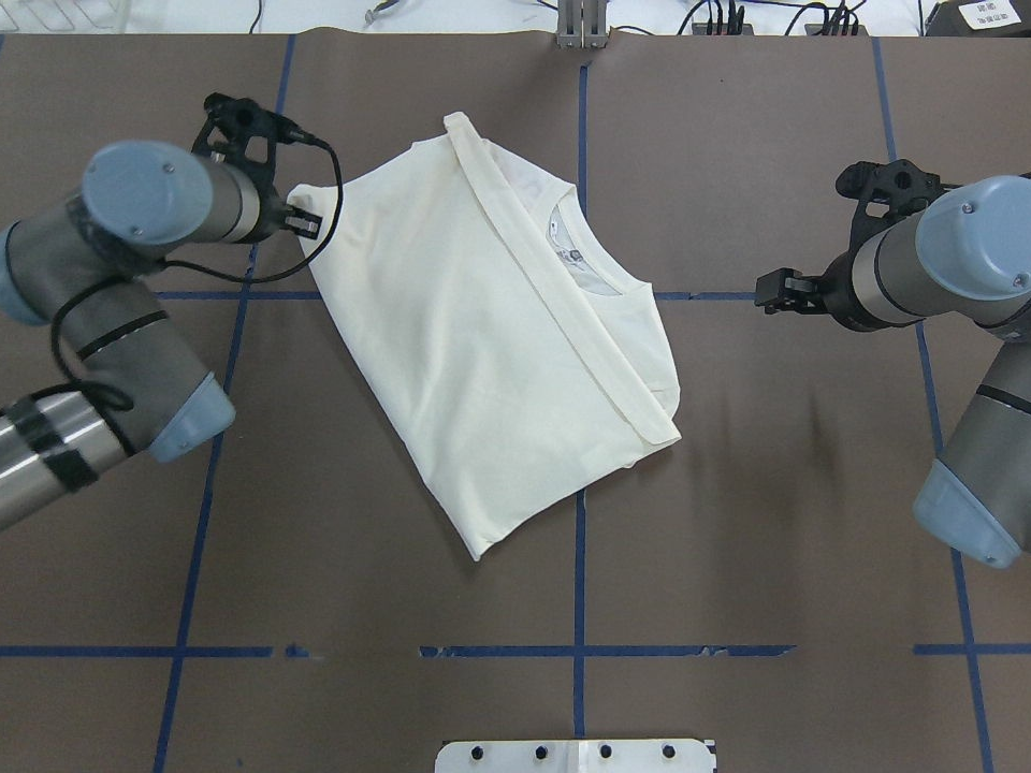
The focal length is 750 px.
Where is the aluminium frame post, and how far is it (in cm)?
(581, 24), 99.0 cm
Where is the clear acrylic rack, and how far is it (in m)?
(18, 16), 1.160 m
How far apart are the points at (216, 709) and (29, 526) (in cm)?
28.9
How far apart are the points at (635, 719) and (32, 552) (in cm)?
65.0
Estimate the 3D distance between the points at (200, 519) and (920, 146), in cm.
97.5
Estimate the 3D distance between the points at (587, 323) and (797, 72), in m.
0.481
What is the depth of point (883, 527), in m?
0.802
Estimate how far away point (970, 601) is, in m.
0.780
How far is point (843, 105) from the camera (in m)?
1.003
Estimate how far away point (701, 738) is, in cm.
72.0
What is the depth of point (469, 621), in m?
0.766
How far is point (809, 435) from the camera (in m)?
0.841
